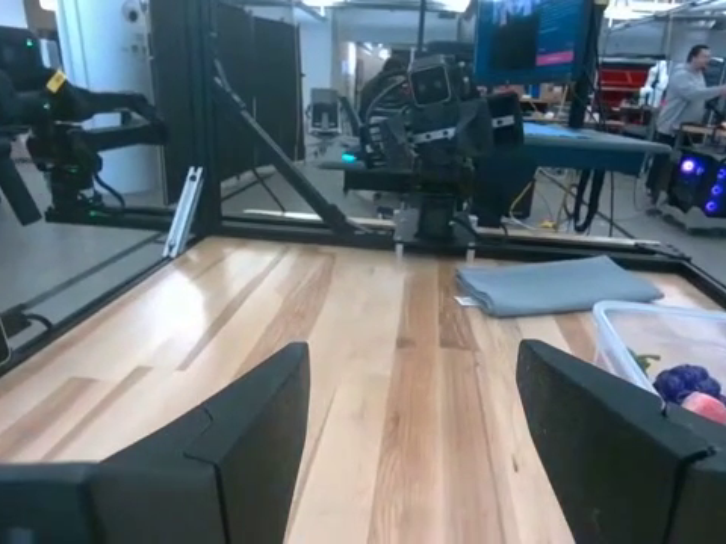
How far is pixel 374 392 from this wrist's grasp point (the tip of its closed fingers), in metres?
0.318

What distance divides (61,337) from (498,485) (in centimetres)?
41.8

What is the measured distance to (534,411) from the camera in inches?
3.75

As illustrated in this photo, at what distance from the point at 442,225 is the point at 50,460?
1.888ft

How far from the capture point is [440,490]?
1.044ft

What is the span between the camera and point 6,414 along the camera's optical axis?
1.197 feet

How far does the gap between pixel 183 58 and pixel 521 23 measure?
78.8 centimetres

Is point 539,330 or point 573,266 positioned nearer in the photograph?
point 539,330

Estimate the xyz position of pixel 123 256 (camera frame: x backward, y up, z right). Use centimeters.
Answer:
(-71.3, 2.3, -34.6)

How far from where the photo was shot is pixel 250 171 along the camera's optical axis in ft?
2.897

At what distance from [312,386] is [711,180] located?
185.60 inches

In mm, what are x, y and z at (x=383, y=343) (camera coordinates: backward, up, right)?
(-495, -72, 21)

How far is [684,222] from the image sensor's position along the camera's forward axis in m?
4.132

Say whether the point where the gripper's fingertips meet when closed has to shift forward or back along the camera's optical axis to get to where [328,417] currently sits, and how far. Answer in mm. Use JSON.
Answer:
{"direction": "forward", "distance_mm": 274}

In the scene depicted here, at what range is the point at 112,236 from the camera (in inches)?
31.90

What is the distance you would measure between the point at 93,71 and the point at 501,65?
3.712m

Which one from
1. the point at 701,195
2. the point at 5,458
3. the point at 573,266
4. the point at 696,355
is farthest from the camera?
the point at 701,195

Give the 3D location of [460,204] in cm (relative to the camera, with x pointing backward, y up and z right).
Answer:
(-74.8, 10.2, 14.8)

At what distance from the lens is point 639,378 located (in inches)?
11.79

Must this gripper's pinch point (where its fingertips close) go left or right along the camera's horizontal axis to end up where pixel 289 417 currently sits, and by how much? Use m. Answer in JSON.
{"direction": "left", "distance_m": 0.025}

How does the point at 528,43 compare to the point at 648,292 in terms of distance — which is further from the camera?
the point at 528,43

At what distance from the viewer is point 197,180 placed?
751 mm

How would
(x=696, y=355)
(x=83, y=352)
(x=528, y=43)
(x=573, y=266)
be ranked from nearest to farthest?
1. (x=696, y=355)
2. (x=83, y=352)
3. (x=573, y=266)
4. (x=528, y=43)

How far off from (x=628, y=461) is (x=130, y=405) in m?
0.391

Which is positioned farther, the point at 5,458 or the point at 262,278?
the point at 262,278

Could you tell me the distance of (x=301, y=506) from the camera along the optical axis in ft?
0.985

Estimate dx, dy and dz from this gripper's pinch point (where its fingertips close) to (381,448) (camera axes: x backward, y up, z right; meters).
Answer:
(-0.244, -0.107, 0.002)
